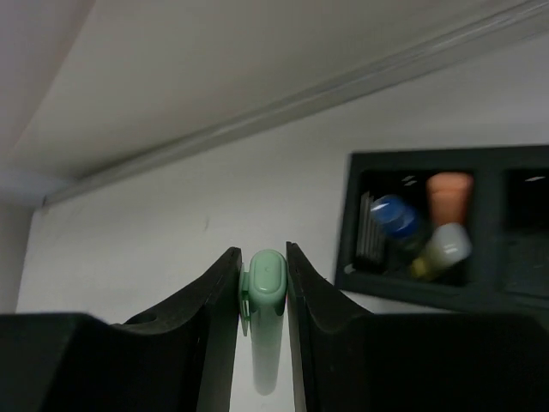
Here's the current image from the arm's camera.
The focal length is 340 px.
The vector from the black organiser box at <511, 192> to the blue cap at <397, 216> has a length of 0.08 m.
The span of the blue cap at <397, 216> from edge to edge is 0.02 m.
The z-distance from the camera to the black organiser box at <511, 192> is 0.22 m.
